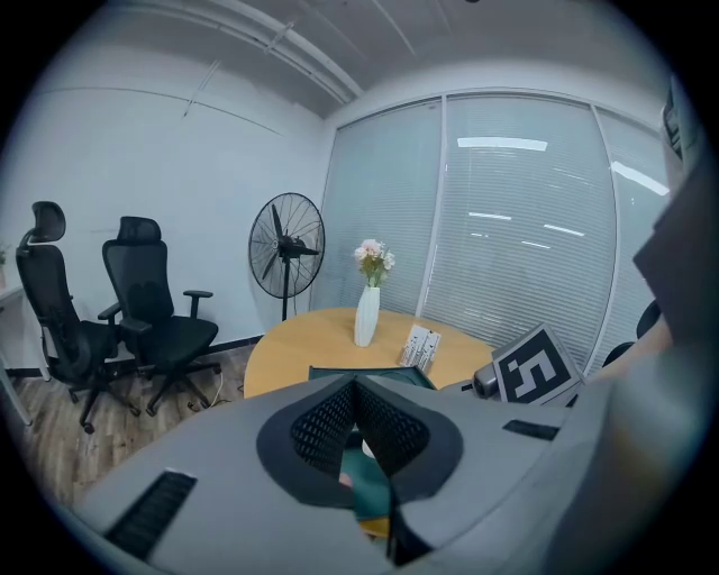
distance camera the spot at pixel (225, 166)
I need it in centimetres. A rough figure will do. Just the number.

101

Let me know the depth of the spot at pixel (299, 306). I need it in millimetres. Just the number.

1709

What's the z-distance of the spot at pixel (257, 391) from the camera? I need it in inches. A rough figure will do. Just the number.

12

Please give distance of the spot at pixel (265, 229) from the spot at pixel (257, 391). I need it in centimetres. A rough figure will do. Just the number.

131

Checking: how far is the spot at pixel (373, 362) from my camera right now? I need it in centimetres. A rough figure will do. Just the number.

50

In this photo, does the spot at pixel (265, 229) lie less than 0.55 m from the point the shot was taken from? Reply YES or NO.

NO

